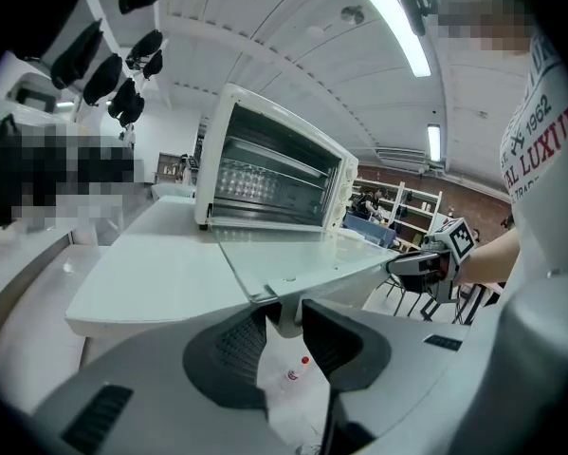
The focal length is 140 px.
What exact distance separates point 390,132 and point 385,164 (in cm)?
130.2

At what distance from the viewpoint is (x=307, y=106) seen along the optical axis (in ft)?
8.597

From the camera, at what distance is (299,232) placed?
15.30 inches

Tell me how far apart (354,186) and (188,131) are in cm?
524.6

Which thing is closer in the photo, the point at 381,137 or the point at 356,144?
the point at 381,137

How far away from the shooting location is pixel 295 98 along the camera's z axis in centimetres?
240.7

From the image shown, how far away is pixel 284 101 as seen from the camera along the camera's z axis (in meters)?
2.592

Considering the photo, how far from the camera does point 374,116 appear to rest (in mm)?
2178

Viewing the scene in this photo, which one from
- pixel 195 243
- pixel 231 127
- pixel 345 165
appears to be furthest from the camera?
pixel 345 165

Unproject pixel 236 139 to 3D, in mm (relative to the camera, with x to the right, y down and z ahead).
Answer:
(-92, -175, 249)

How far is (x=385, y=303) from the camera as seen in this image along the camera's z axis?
147.5 centimetres

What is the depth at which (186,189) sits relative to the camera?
1.552 meters

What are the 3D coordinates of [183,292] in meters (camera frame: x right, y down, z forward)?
(-0.096, 0.062, 0.113)

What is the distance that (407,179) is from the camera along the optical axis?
3.064 meters

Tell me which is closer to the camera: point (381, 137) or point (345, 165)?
point (345, 165)

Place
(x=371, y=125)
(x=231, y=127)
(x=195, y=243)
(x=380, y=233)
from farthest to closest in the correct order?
1. (x=371, y=125)
2. (x=380, y=233)
3. (x=231, y=127)
4. (x=195, y=243)

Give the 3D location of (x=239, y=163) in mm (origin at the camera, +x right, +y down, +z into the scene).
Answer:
(-93, -134, 279)

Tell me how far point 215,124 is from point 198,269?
0.224m

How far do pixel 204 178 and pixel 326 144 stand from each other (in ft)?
0.970

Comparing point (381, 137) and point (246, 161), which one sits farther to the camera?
point (381, 137)

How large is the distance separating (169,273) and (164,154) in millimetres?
4894

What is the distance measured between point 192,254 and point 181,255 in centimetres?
1.6

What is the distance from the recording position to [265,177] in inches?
12.70
